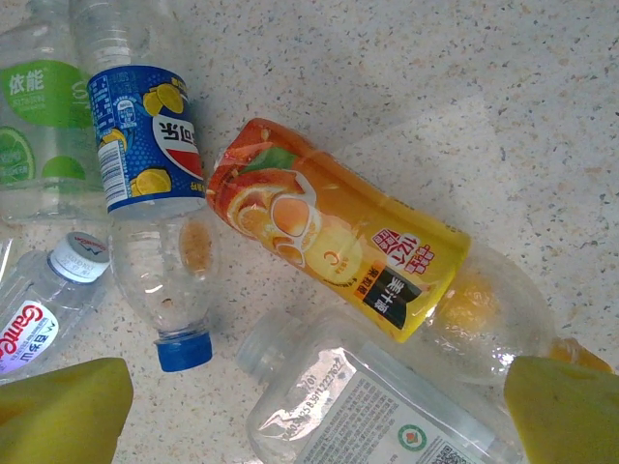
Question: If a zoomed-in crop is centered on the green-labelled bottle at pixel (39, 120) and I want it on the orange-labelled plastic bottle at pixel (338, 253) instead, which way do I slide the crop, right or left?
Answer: right

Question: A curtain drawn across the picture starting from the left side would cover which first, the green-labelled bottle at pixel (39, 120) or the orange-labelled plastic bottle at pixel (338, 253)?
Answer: the green-labelled bottle

